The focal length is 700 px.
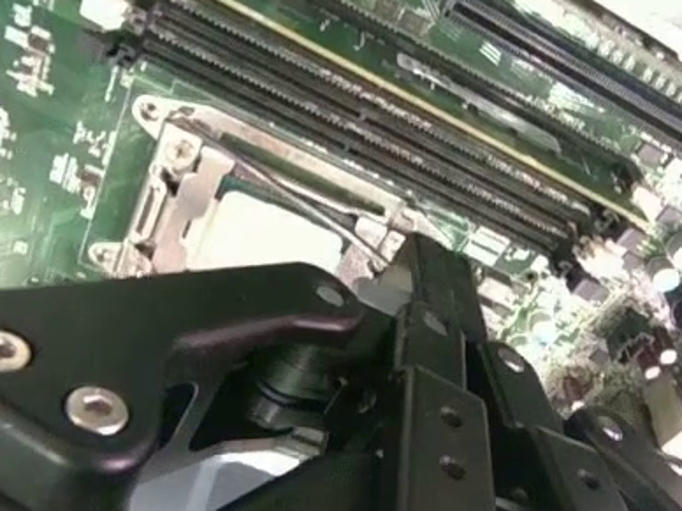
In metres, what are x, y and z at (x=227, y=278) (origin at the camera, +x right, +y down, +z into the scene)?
(-0.017, 0.003, 0.104)

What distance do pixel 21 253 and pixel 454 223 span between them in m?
0.145

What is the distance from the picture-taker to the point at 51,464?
0.065 metres

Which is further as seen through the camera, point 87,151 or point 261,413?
point 87,151

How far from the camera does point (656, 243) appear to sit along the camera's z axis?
0.214 m

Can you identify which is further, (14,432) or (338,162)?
(338,162)

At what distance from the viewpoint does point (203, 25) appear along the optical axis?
18.9cm

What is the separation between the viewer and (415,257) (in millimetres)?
141

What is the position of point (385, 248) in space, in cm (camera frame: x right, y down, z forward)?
(1.4, -0.2, 21.9)

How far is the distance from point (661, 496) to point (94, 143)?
0.594 feet

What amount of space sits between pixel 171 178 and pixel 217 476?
0.404 feet

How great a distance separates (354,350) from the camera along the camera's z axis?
112mm

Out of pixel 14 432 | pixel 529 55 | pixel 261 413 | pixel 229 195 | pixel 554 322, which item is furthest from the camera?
pixel 554 322

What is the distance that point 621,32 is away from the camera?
11.3 centimetres

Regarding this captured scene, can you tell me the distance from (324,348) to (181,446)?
0.026m

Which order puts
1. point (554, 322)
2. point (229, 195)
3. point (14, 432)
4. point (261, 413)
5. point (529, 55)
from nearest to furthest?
point (14, 432) → point (261, 413) → point (529, 55) → point (229, 195) → point (554, 322)

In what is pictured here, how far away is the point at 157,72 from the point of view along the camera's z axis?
0.200 metres

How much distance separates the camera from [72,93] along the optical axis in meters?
0.206

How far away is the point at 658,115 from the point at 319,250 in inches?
4.09

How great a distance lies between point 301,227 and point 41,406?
0.486 feet

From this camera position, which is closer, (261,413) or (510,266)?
(261,413)

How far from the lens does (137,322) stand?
86mm

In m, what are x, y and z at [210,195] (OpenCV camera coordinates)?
(-0.039, -0.017, 0.212)
